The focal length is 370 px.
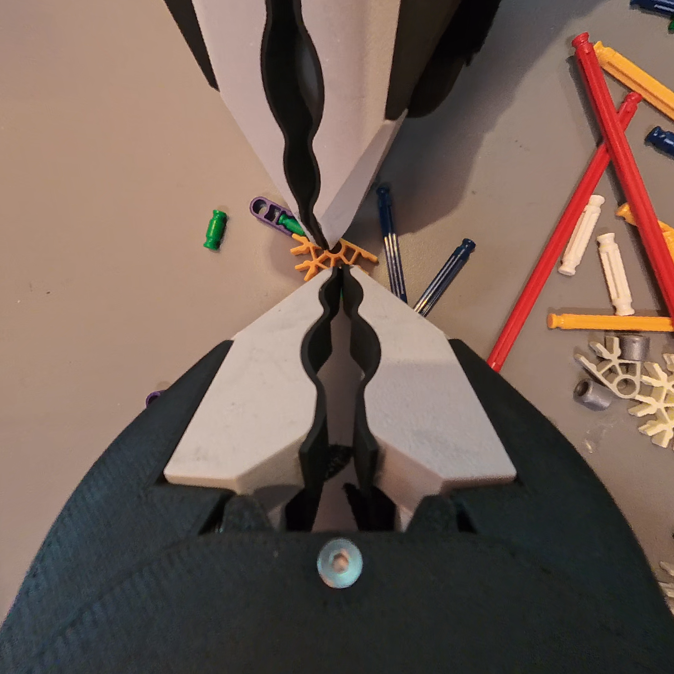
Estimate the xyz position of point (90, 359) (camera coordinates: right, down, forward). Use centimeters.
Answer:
(-11.6, 0.9, 17.6)

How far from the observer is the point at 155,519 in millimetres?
61

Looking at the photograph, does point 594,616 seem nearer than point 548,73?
Yes

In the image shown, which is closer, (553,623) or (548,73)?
(553,623)

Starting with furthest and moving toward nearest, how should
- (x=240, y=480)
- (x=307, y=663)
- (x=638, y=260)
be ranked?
(x=638, y=260) > (x=240, y=480) > (x=307, y=663)

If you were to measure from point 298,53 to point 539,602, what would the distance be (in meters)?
0.143

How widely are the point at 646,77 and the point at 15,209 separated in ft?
0.946

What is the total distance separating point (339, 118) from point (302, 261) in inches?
2.82

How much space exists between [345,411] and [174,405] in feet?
0.303

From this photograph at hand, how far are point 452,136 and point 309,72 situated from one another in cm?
6.9

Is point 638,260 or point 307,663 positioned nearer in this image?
point 307,663

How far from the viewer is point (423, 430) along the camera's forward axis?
2.88 inches

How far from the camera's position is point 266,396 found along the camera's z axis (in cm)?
8.1

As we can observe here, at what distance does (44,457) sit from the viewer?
0.181 metres

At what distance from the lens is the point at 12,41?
0.580 ft

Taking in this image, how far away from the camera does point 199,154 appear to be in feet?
0.547

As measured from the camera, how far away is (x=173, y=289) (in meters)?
0.170

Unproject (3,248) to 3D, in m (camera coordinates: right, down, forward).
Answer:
(-0.164, -0.045, 0.181)

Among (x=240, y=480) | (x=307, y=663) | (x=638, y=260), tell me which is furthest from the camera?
(x=638, y=260)

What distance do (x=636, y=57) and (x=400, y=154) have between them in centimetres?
10.4

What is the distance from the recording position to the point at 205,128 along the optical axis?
16.6 centimetres

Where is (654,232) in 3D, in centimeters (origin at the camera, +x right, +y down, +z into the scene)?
(12.0, -4.1, 13.3)

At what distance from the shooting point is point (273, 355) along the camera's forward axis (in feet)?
0.300
